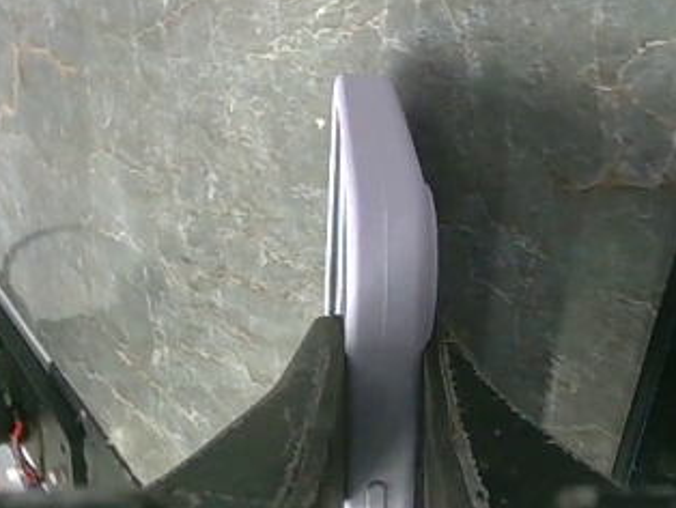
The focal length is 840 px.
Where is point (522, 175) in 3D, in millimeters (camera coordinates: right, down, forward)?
(35, -15, 159)

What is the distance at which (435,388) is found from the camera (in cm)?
10.8

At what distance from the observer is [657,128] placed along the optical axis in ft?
0.435

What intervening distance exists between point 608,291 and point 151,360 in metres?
0.236

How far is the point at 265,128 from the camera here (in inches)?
9.17

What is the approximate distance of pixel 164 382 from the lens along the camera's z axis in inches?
13.42

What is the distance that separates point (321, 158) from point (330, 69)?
0.076 feet

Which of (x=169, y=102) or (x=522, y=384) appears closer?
(x=522, y=384)

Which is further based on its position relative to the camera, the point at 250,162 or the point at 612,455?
the point at 250,162

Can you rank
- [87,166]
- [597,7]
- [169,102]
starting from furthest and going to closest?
[87,166] > [169,102] > [597,7]

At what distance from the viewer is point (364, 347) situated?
0.119 m

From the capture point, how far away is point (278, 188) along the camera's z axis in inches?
9.22

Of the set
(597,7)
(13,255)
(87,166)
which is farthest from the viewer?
(13,255)

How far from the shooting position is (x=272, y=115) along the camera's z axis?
0.228m

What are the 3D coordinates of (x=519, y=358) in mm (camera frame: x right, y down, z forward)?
(38, 21, 172)

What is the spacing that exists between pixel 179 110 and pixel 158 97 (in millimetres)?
16

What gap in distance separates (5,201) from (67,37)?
0.170m

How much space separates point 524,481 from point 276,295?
0.576ft

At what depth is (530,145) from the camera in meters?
0.156

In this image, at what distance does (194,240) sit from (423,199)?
0.180m

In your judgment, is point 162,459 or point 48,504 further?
point 162,459

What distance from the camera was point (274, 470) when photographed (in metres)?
0.083

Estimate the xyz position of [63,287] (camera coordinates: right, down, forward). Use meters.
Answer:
(-0.134, 0.016, 0.425)
